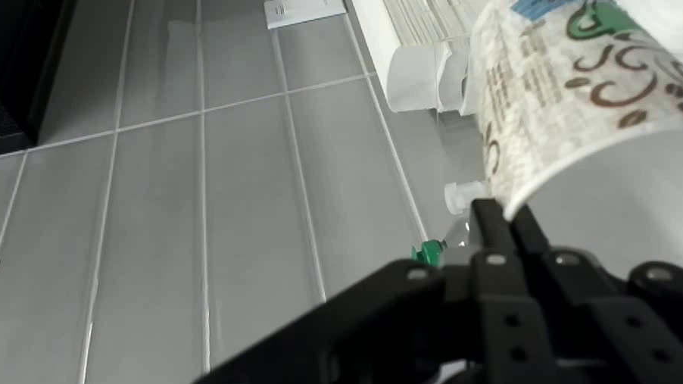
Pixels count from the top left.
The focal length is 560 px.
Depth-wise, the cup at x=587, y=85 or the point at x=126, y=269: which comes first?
the cup at x=587, y=85
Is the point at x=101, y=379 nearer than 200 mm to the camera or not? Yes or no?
no
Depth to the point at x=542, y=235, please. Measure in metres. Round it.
0.14 m
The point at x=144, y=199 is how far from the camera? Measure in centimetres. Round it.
59 cm
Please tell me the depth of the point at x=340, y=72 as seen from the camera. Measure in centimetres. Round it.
68 cm
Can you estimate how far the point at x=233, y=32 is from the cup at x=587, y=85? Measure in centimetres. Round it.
68 cm
